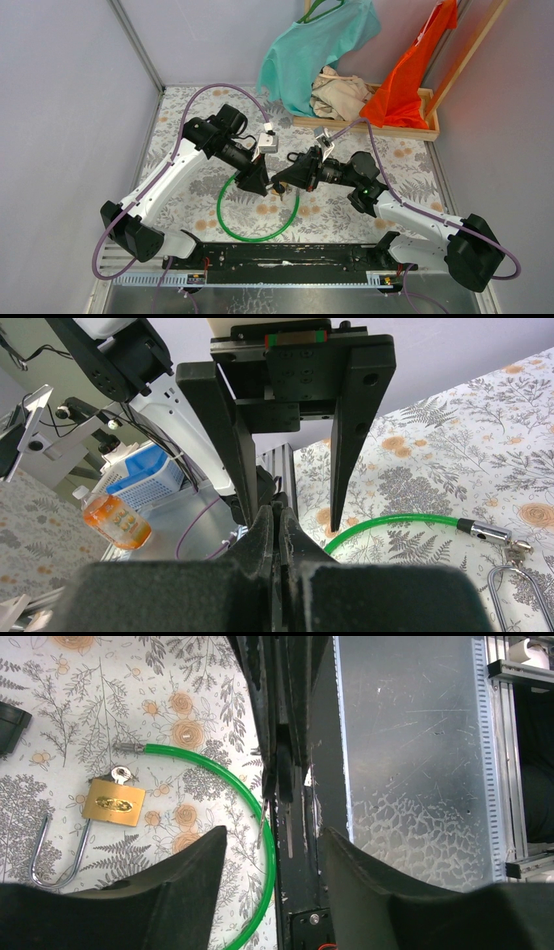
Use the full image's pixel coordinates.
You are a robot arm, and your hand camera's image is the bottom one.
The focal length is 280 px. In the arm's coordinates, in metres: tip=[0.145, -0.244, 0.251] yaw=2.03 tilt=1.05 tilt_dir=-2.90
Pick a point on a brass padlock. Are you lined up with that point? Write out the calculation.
Brass padlock: pixel (113, 803)
Where the gripper would land if lowered straight down: (212, 833)
Offset right in the picture ≈ -0.116 m
Offset up in the picture ≈ 0.033 m
Picture right, in the arm's axes = (cos(yaw), sin(yaw)) = (cos(2.03), sin(2.03)) = (-0.443, 0.896)
Picture up, in the arm's axes = (-sin(yaw), cos(yaw)) = (-0.896, -0.443)
Move = offset right × picture right + offset up × picture up = -0.116 × (-0.443, 0.896) + 0.033 × (-0.896, -0.443) = (0.022, -0.119) m
New position = tip + move = (0.145, -0.244) + (0.022, -0.119) = (0.167, -0.363) m
Length of the move = √(0.022² + (-0.119)²) = 0.121 m
Lined up (within 0.02 m)? 0.121 ≥ 0.02, so no
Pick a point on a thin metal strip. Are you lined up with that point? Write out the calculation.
Thin metal strip: pixel (261, 822)
Where the gripper would land if lowered straight down: (212, 833)
Offset right in the picture ≈ 0.065 m
Offset up in the picture ≈ 0.015 m
Picture right, in the arm's axes = (cos(yaw), sin(yaw)) = (cos(2.03), sin(2.03)) = (-0.443, 0.896)
Picture up, in the arm's axes = (-sin(yaw), cos(yaw)) = (-0.896, -0.443)
Move = offset right × picture right + offset up × picture up = 0.065 × (-0.443, 0.896) + 0.015 × (-0.896, -0.443) = (-0.042, 0.052) m
New position = tip + move = (0.145, -0.244) + (-0.042, 0.052) = (0.103, -0.192) m
Length of the move = √((-0.042)² + 0.052²) = 0.067 m
Lined up (within 0.02 m)? 0.067 ≥ 0.02, so no
